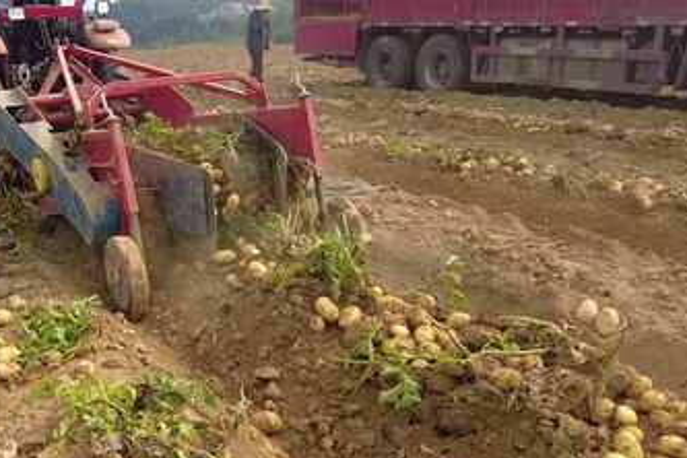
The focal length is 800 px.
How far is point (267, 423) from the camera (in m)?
3.809
